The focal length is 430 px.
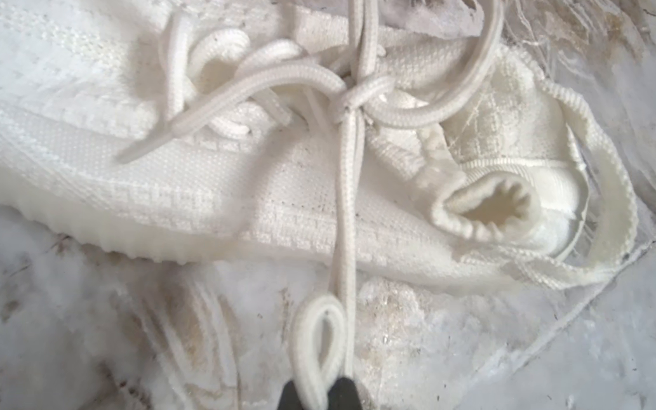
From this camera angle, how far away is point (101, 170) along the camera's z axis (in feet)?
0.364

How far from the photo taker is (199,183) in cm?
11.5

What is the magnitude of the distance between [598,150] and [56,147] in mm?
147

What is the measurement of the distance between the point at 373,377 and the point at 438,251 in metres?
0.075

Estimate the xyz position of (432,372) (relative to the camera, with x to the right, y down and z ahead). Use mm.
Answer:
(42, 63, 183)

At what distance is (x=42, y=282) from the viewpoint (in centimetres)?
14.2

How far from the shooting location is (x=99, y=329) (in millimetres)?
147

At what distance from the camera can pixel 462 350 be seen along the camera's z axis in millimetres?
187

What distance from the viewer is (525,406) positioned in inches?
7.69

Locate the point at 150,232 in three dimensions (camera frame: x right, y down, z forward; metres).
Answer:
(-0.050, 0.007, 0.121)

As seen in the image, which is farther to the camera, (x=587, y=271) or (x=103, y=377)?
(x=103, y=377)

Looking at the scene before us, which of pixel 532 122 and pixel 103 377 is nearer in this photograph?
pixel 532 122

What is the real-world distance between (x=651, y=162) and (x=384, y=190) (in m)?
0.181

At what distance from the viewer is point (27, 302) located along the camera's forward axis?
5.54 inches

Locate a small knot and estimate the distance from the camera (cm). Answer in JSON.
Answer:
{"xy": [350, 94], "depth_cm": 9.6}

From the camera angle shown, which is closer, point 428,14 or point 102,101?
point 102,101

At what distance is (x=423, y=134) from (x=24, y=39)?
10.4cm

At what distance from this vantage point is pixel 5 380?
140 millimetres
